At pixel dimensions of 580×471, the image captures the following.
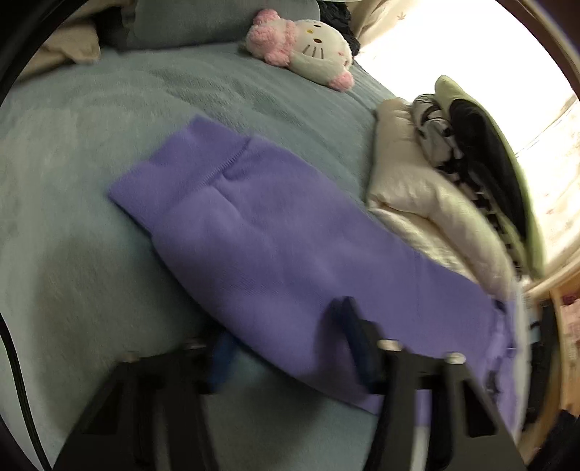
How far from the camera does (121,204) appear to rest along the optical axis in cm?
8.7

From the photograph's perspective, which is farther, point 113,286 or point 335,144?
point 335,144

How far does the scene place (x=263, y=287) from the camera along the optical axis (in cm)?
9.7

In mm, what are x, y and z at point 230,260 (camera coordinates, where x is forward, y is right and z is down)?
(93, -25, 6)

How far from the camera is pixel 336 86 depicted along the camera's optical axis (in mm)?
318

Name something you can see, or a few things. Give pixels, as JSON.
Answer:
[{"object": "wooden shelf", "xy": [566, 326]}]

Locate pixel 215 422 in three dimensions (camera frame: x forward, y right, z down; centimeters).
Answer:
(6.7, -3.0, 7.2)

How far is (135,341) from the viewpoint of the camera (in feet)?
0.22

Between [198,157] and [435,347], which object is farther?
[435,347]

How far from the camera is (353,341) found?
0.279ft

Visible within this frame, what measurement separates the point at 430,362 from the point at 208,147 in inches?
6.31

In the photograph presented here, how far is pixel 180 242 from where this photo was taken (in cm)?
8.7

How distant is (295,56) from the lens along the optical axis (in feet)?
0.87

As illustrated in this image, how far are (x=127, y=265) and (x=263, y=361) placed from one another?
0.241 feet

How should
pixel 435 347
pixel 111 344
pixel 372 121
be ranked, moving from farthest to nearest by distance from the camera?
pixel 372 121, pixel 435 347, pixel 111 344

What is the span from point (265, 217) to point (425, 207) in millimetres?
137

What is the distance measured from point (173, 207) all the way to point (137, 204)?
2.1cm

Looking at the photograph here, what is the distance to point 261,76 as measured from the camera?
23.5 centimetres
